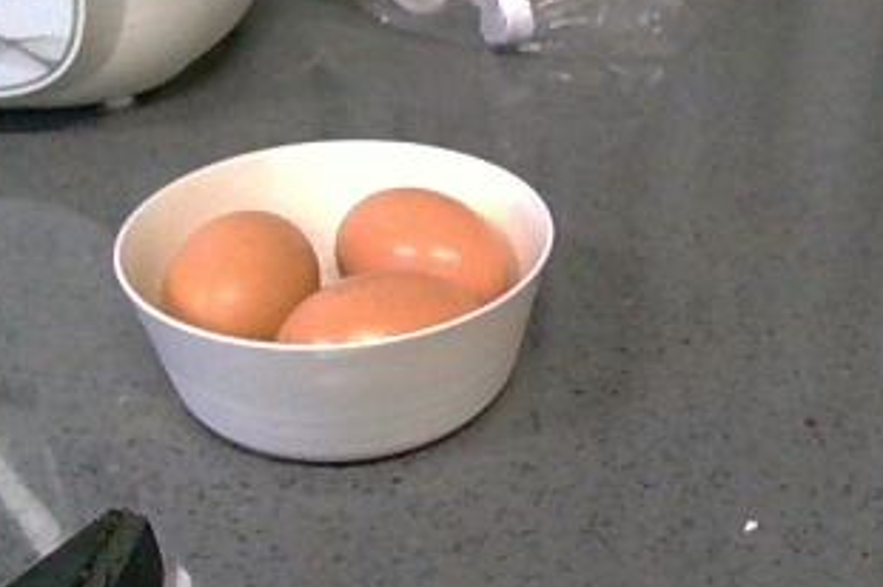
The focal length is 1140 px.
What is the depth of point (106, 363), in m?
0.339
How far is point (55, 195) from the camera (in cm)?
43.6
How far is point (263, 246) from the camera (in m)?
0.316
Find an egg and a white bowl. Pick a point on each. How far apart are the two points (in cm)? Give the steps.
Egg: pixel (403, 229), depth ~ 32.7 cm
White bowl: pixel (388, 394), depth ~ 27.8 cm
Gap across the image ~ 4.3 cm
Depth gap = 32.7 - 27.8 = 4.9 cm
Total distance = sqrt(gap across the image**2 + depth gap**2) = sqrt(4.3**2 + 4.9**2) = 6.5 cm
